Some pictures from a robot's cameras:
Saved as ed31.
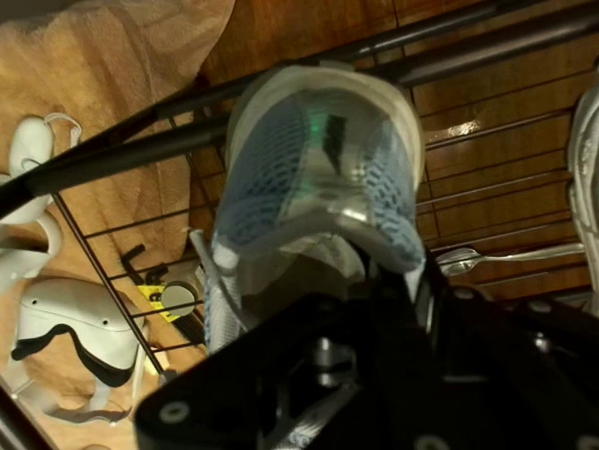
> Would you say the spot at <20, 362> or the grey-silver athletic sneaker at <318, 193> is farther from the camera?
The spot at <20, 362> is further away.
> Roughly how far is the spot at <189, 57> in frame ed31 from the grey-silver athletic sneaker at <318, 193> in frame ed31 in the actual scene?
Estimated: 43.4 cm.
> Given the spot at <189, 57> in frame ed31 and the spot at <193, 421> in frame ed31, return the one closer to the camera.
The spot at <193, 421> in frame ed31 is closest.
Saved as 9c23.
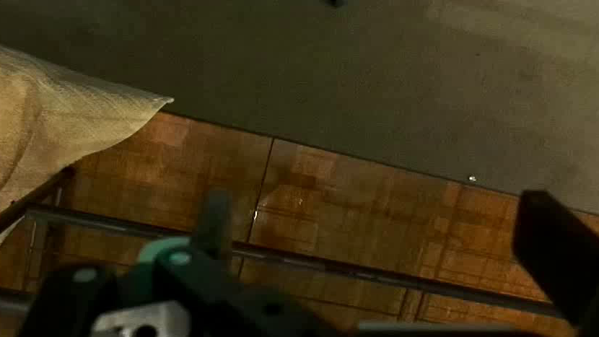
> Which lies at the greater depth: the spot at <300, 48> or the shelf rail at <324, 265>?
The spot at <300, 48> is deeper.
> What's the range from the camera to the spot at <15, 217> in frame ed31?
57.5 cm.
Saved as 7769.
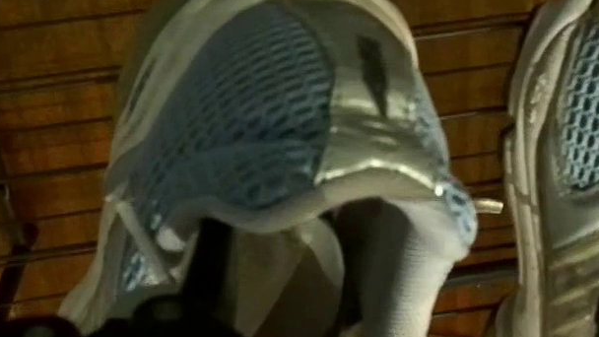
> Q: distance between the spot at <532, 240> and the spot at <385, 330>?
They're about 8.6 cm apart.
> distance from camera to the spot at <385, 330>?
About 18.2 cm.
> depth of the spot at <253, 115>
That's 15.1 cm.
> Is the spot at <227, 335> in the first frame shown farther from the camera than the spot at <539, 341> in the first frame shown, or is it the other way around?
I think the spot at <227, 335> in the first frame shown.
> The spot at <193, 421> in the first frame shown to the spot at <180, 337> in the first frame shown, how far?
Around 65.4 cm, point to point.
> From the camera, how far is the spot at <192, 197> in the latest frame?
Its depth is about 15.0 cm.
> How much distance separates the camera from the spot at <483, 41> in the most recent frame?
That's 57.1 cm.
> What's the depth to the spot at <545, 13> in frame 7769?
Close to 21.8 cm.
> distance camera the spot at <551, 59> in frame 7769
It's 21.4 cm away.
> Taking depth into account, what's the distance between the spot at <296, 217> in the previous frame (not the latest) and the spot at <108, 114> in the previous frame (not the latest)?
Estimated: 26.2 cm.
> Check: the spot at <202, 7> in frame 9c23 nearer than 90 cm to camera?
no
